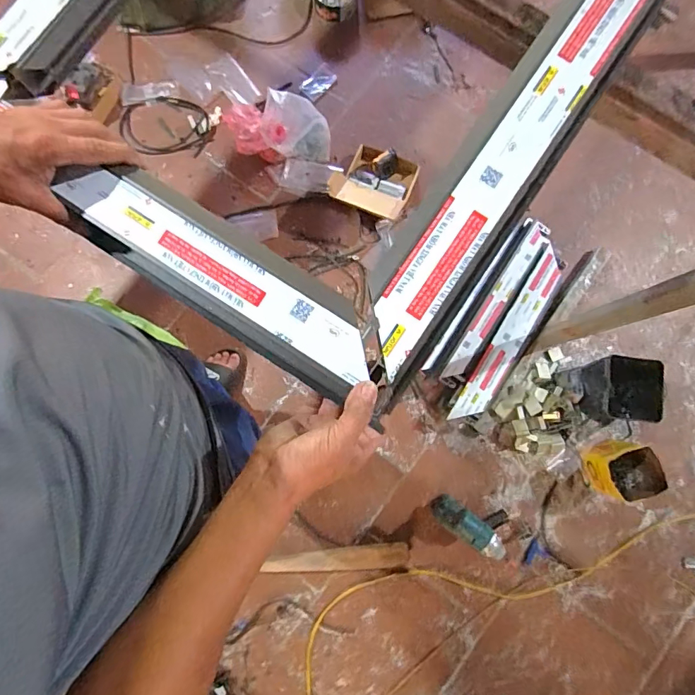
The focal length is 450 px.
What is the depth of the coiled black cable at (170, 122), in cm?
142.2
